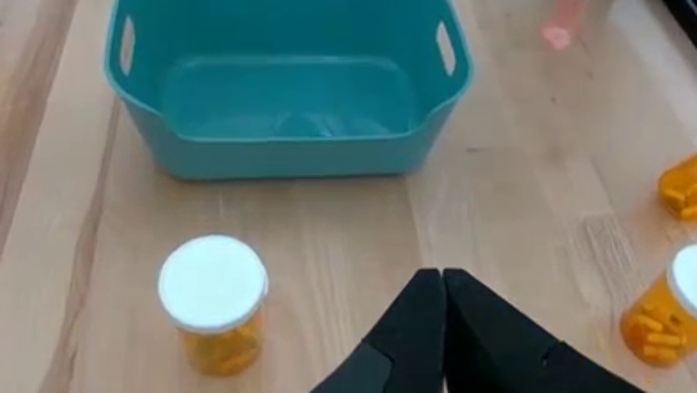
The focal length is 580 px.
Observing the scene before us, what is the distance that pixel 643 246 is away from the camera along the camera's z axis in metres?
0.36

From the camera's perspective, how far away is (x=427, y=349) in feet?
0.23

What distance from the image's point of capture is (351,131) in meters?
0.40

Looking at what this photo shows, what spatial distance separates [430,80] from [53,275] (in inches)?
10.21

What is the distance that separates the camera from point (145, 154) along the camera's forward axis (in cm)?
37.3

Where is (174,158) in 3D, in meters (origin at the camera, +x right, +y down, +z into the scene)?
(-0.100, -0.022, 0.337)

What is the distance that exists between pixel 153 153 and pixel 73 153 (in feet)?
0.20

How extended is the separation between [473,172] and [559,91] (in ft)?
0.41

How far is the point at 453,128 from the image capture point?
412mm

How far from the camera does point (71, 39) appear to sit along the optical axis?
0.43 m

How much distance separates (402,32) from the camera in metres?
0.42

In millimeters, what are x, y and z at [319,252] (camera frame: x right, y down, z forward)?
(-16, 33, 340)

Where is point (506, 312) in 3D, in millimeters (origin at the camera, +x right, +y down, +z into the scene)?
(23, 17, 83)

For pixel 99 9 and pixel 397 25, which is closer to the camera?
pixel 397 25

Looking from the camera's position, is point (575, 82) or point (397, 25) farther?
point (575, 82)

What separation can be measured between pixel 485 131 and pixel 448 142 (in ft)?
0.10

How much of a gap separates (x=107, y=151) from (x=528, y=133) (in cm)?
28.9

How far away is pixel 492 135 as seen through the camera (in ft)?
1.35

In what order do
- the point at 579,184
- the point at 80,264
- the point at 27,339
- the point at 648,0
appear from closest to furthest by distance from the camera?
the point at 27,339, the point at 80,264, the point at 579,184, the point at 648,0

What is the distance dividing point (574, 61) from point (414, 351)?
1.518 ft

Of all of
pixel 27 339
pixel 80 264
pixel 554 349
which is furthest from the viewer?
pixel 80 264

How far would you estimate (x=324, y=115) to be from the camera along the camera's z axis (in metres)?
0.41
